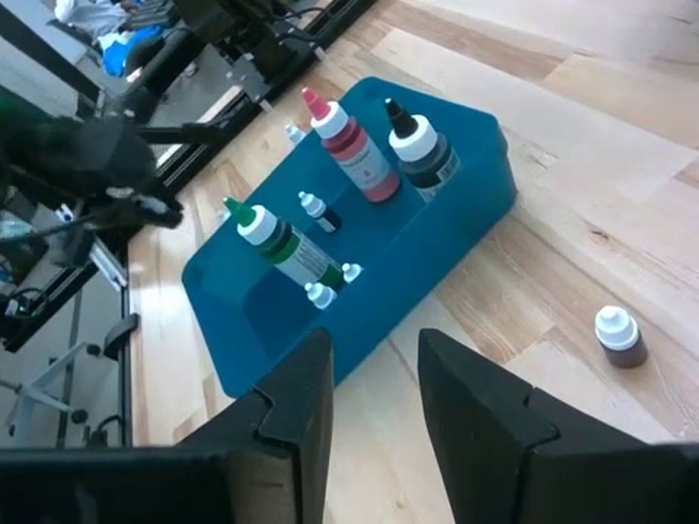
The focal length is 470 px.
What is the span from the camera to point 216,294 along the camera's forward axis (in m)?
0.447

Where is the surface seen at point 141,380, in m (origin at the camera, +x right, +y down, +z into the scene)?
(-0.225, 0.129, 0.502)

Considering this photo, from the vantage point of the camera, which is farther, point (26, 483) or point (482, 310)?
point (482, 310)

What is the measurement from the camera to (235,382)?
32.4 cm

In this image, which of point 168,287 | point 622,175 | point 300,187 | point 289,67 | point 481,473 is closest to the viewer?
point 481,473

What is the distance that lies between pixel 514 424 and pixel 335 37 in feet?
2.346

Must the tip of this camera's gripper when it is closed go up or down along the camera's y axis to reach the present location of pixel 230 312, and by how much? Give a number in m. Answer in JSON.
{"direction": "down", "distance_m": 0.028}

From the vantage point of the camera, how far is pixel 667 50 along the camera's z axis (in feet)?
1.130

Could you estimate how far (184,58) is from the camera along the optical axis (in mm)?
1048

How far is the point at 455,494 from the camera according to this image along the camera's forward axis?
0.085 m

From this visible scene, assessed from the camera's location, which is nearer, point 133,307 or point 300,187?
point 300,187

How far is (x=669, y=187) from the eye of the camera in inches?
11.41

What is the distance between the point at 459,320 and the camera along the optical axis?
321 millimetres

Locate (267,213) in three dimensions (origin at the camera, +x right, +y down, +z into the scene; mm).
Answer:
(-61, -36, 349)

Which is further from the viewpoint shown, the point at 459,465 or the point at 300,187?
the point at 300,187

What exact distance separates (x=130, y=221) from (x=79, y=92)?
18.479 ft

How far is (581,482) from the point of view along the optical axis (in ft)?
0.162

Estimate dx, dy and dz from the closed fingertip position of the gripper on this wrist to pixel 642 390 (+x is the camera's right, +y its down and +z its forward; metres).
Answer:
(0.140, 0.045, 0.131)

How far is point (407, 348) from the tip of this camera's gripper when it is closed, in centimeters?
23.0

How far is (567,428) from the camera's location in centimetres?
6.3

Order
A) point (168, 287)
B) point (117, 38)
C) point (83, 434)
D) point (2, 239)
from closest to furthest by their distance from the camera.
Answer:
1. point (2, 239)
2. point (168, 287)
3. point (117, 38)
4. point (83, 434)

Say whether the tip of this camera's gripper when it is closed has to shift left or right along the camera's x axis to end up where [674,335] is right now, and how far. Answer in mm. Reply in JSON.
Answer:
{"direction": "right", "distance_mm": 159}

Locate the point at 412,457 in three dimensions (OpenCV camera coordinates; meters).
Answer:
(0.038, 0.119, 0.288)

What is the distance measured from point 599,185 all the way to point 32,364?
10.511 ft

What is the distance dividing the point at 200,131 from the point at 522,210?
0.523m

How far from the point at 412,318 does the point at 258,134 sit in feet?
1.398

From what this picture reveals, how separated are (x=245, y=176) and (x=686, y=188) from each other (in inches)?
18.84
